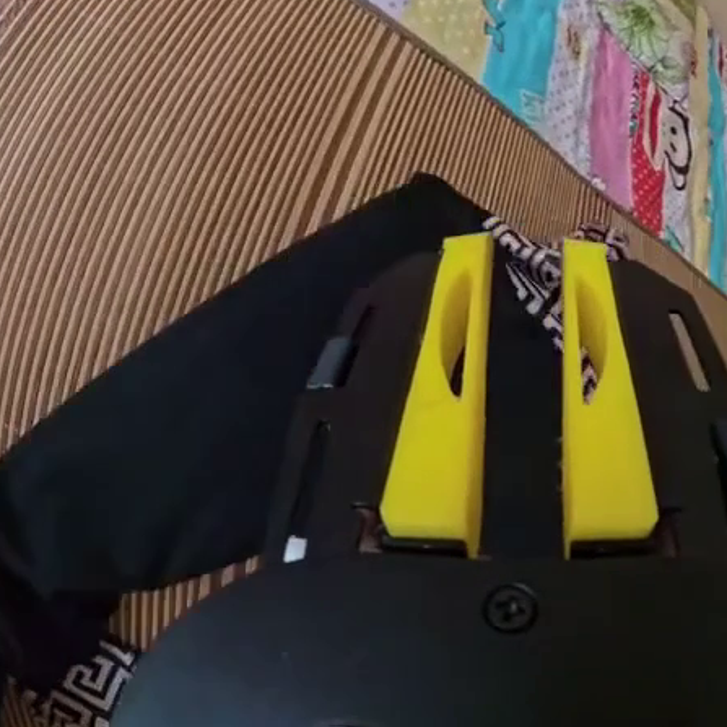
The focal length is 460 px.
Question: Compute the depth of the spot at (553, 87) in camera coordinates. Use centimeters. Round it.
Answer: 48 centimeters, roughly.

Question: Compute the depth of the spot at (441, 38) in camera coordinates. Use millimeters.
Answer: Estimated at 383 millimeters.

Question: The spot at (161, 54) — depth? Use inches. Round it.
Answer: Depth: 11 inches.

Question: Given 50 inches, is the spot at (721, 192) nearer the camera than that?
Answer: Yes.

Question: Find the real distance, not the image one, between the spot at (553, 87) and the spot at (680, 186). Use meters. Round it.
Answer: Around 0.37 meters, point to point.

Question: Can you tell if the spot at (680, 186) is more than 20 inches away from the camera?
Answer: Yes.

